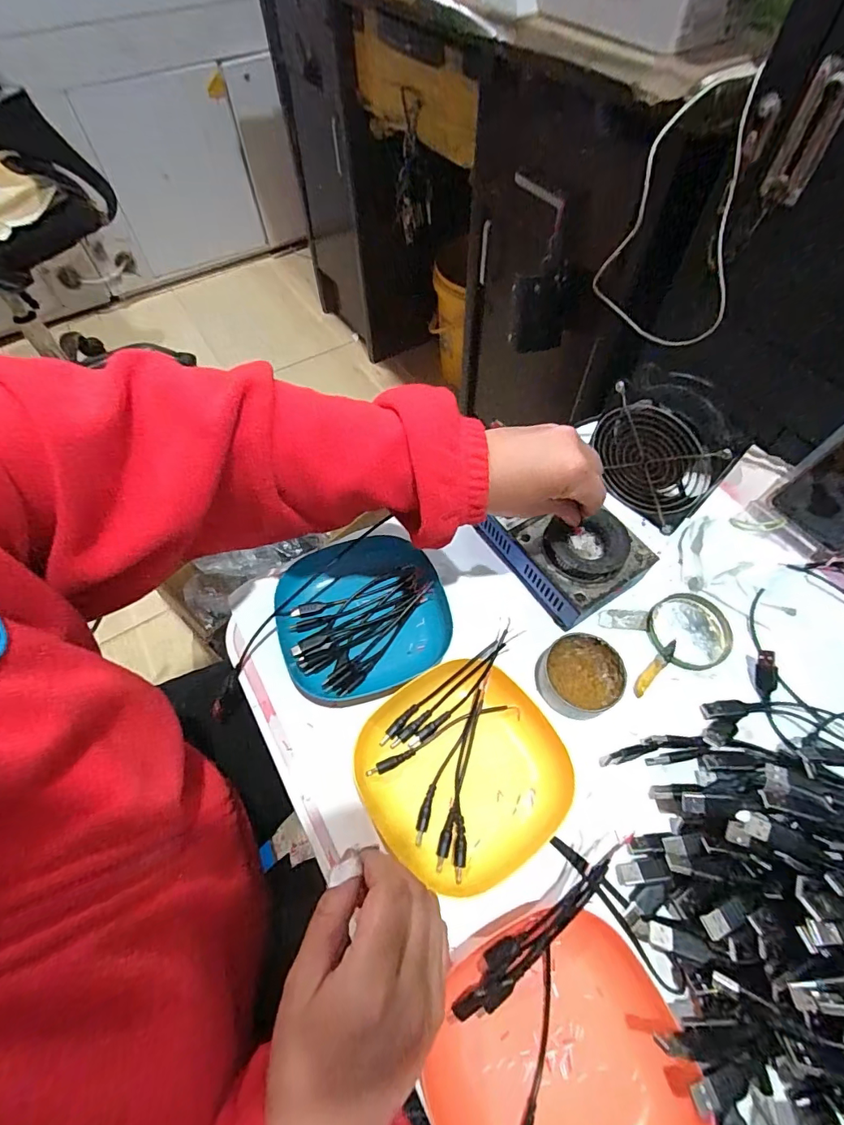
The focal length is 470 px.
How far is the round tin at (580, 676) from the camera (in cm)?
39.0
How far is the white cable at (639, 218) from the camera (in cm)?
48.7
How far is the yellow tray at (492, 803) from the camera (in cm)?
35.0
